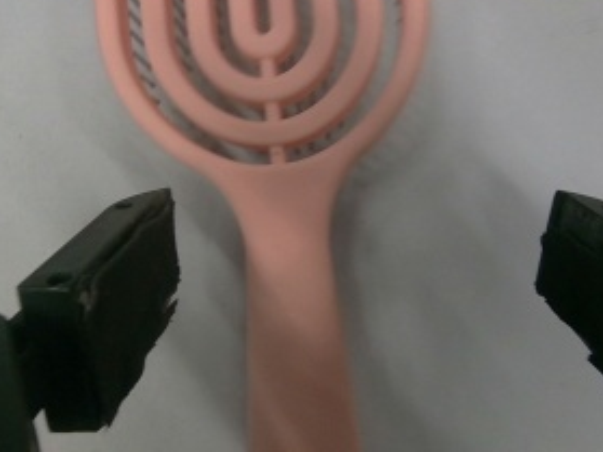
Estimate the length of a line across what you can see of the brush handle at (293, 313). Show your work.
Physical span ~ 2.1 cm
Edge pixels: (246, 317), (339, 310)
Apparent span = sqrt((339 - 246)**2 + (317 - 310)**2) = 93 px
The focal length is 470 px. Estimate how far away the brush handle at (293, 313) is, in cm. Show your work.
Distance = focal length * physical span / apparent span = 470 * 2.1 / 93 = 10.6 cm
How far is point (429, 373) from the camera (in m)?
0.13
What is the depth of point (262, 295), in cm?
10.7
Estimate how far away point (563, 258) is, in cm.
8.8
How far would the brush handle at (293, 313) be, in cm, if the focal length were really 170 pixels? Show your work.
Distance = focal length * physical span / apparent span = 170 * 2.1 / 93 = 3.8 cm
